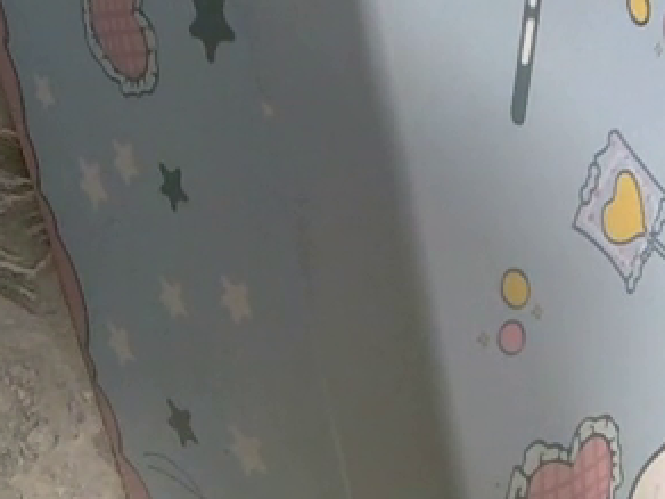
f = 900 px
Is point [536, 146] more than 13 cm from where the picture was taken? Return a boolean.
false
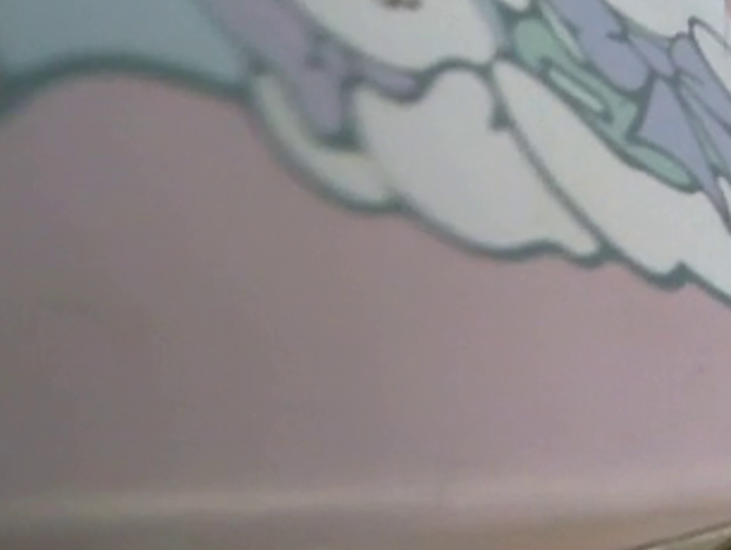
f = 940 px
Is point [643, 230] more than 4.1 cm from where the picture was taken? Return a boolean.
true
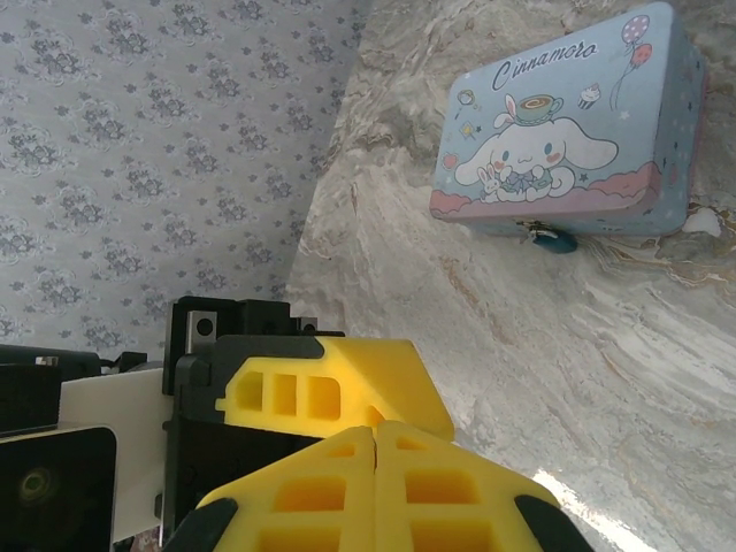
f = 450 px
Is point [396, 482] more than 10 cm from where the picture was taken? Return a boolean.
false
